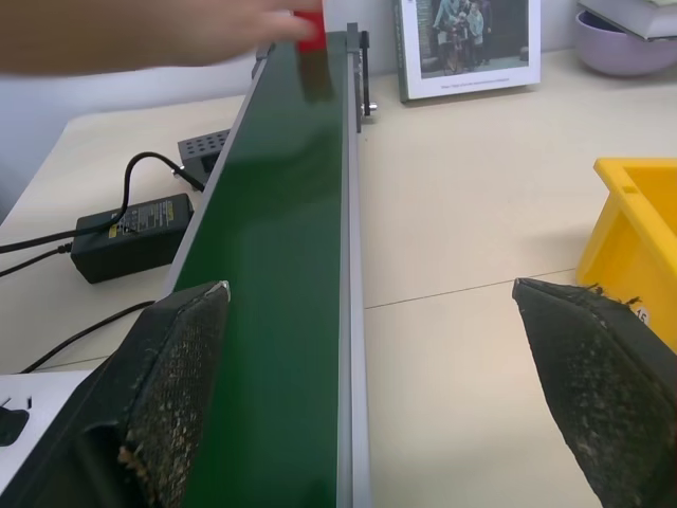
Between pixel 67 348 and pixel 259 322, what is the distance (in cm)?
18.8

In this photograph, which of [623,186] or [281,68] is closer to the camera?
[623,186]

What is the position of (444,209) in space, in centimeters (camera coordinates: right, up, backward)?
(9.0, 4.0, -35.5)

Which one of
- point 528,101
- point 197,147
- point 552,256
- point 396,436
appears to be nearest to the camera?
point 396,436

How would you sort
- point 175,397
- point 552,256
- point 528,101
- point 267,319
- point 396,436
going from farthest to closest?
point 528,101, point 552,256, point 396,436, point 267,319, point 175,397

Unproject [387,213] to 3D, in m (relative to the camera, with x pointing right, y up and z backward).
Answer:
(0.042, 0.036, -0.357)

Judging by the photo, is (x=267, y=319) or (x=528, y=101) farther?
(x=528, y=101)

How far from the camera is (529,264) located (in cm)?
30.2

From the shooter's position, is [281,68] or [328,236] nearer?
[328,236]

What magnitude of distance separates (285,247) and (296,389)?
8.3 centimetres

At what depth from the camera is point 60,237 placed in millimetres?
312

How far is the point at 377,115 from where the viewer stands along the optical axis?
1.632 ft

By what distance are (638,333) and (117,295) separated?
1.107 ft

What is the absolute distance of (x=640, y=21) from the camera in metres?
0.44

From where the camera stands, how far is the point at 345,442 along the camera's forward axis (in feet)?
0.46

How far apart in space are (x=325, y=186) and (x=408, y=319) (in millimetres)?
101

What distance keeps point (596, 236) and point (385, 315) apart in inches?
5.49

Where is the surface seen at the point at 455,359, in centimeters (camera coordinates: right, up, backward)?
(7.0, -6.2, -24.9)

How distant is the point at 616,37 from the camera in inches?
18.38

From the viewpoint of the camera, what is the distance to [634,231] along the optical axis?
8.61 inches

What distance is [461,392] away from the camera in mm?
231

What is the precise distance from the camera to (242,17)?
292 mm

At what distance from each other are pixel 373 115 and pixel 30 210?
0.38 m
